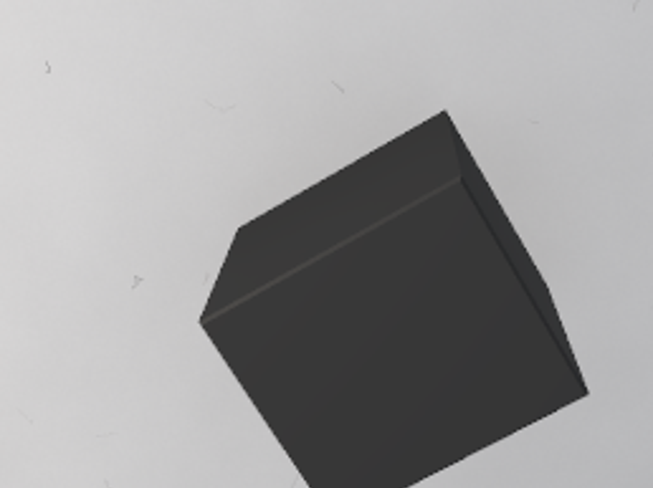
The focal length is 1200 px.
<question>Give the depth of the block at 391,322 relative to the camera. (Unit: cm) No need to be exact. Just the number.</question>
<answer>17</answer>
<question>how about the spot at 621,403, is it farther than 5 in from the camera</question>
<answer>Yes</answer>
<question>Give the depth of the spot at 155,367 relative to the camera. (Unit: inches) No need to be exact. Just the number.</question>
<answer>9</answer>
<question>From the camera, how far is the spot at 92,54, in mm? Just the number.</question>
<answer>211</answer>
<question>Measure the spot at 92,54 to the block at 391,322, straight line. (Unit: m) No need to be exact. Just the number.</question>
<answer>0.08</answer>
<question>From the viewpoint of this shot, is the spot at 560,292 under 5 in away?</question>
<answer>No</answer>
